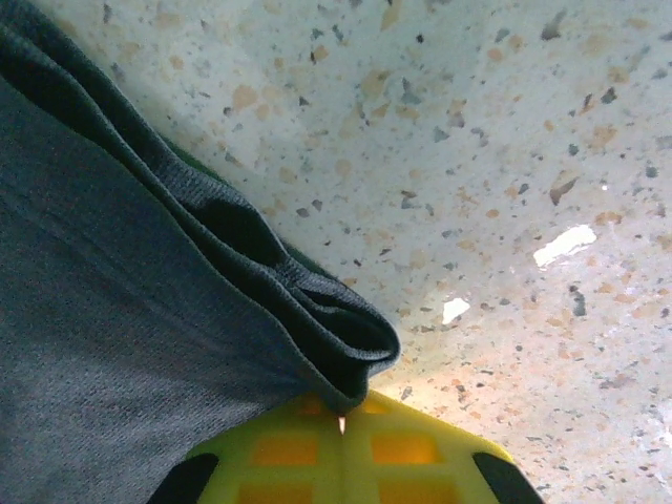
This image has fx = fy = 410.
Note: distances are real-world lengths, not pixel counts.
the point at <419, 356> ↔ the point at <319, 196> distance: 4.2 cm.
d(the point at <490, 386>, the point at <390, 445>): 3.6 cm.
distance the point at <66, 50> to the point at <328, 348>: 6.9 cm.
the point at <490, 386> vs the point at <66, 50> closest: The point at <66, 50>.
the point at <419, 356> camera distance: 9.1 cm.
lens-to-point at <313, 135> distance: 7.0 cm.
